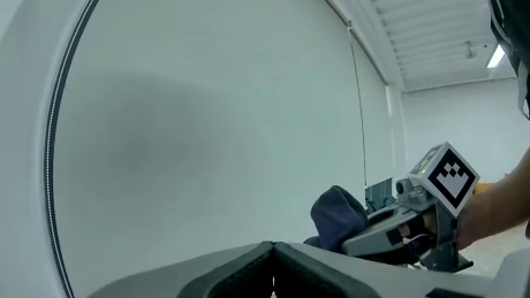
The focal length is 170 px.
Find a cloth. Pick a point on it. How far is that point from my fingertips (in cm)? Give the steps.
Where the fingertips would meet: at (282, 238), depth ≈ 11.0 cm
Cloth: at (339, 211), depth ≈ 22.9 cm
Ahead = object depth − fingertip depth = 22.9 − 11.0 = 11.9 cm
Right of the fingertips ≈ 8.8 cm
Down from the fingertips ≈ 2.0 cm
Total distance = √(ahead² + right² + down²) = √(11.9² + 8.8² + 2.0²) = 14.9 cm
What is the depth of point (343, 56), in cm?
137.5
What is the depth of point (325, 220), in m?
0.230
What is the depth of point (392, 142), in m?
2.615
